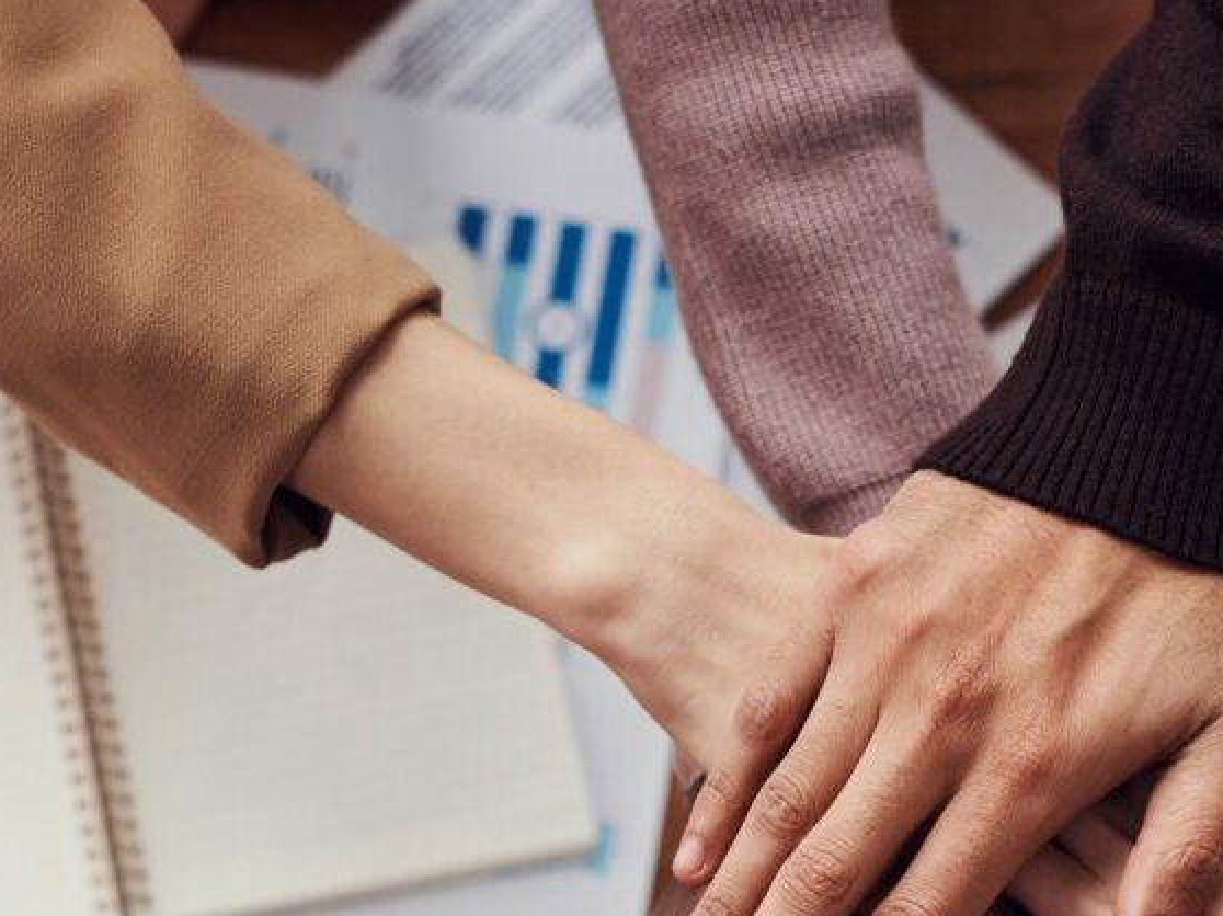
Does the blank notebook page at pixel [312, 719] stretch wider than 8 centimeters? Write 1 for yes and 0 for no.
1

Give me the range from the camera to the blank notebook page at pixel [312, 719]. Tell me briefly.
About 110.1 centimeters from the camera.

